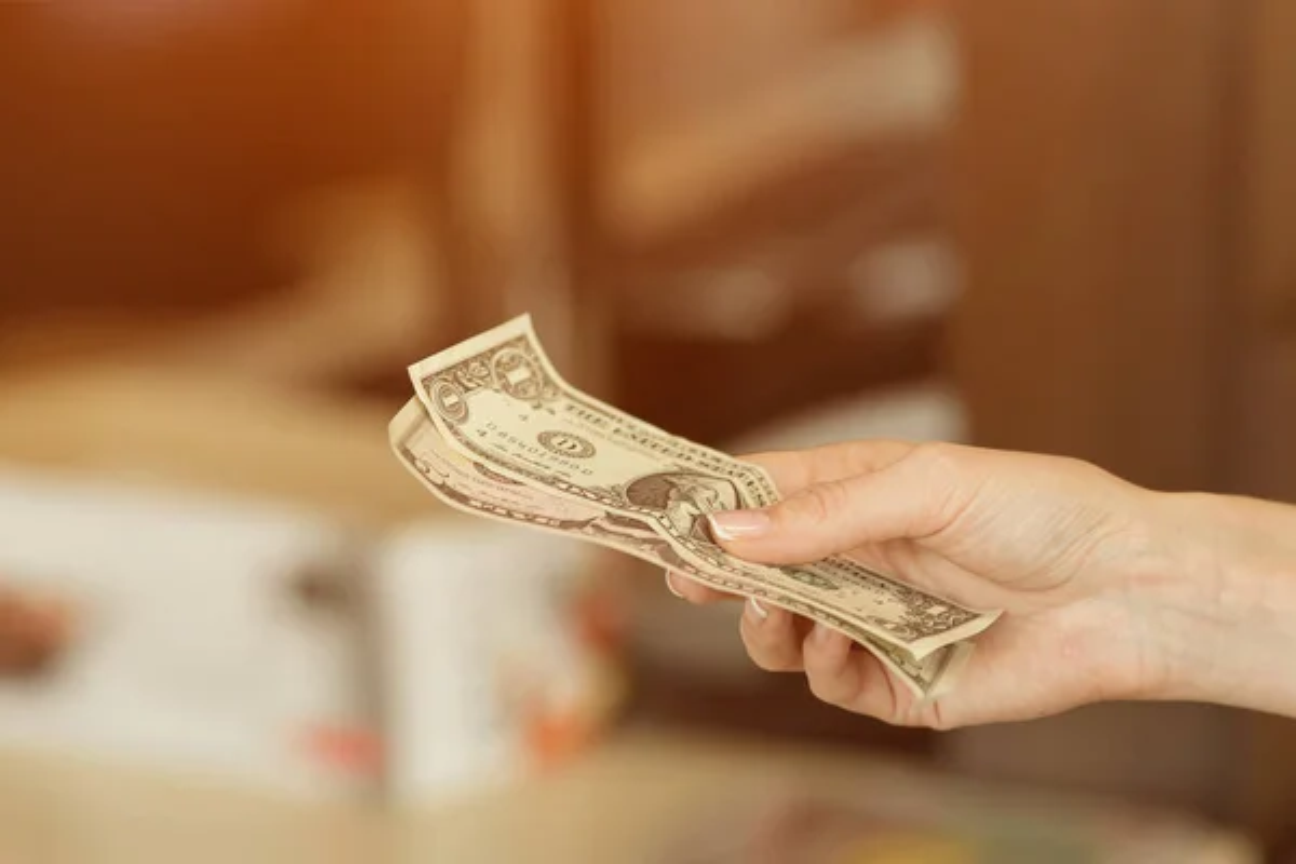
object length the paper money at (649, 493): 5.7 inches
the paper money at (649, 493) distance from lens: 25.8 inches
